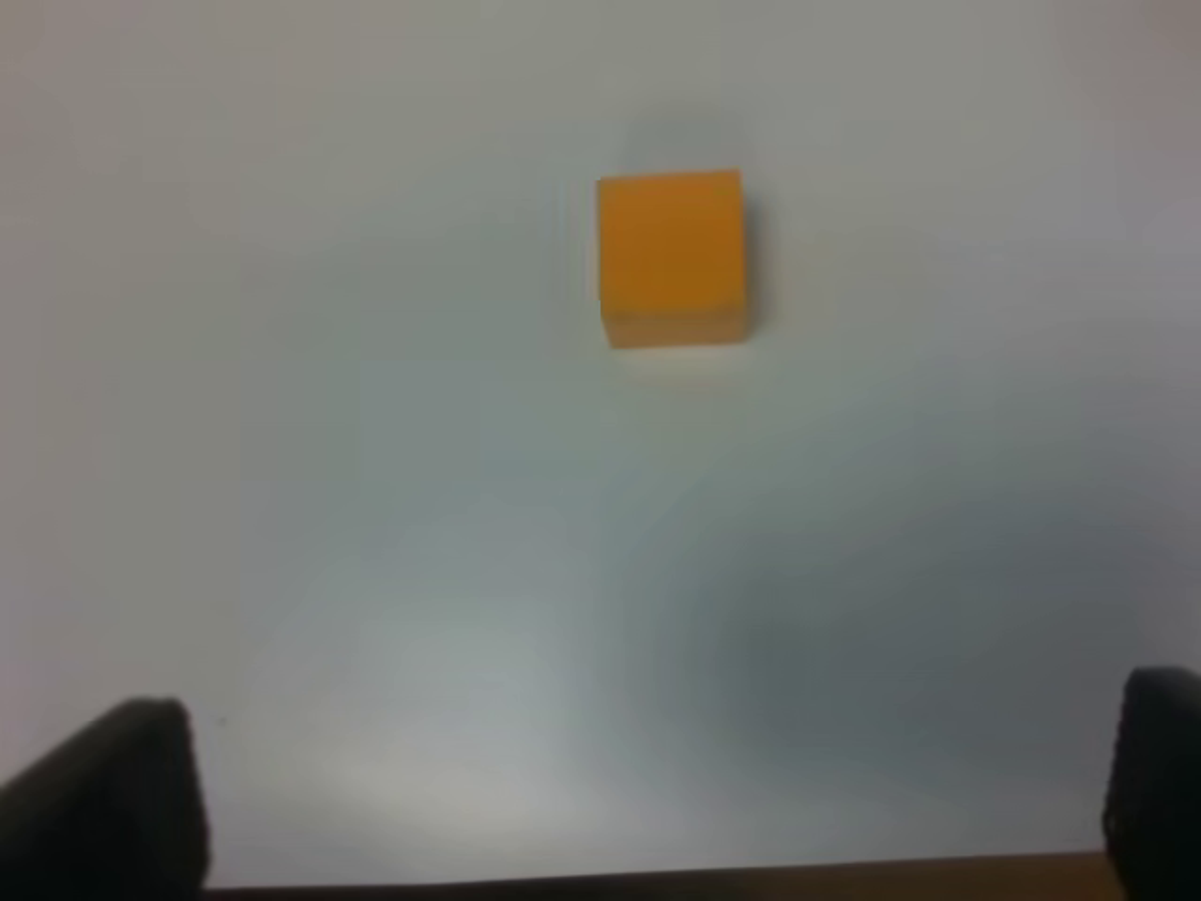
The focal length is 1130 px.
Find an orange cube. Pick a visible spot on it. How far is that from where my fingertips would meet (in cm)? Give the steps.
Where the fingertips would meet: at (640, 747), depth ~ 12.0 cm
Orange cube: at (670, 256), depth ~ 30.7 cm
Forward = object depth - fingertip depth = 30.7 - 12.0 = 18.7 cm
Right of the fingertips ~ 1.6 cm
Down from the fingertips ~ -8.5 cm
Total distance = sqrt(forward**2 + right**2 + down**2) = sqrt(18.7**2 + 1.6**2 + (-8.5)**2) = 20.6 cm
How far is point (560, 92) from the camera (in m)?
0.36
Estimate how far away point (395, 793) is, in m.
0.32
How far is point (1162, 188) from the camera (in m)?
0.33
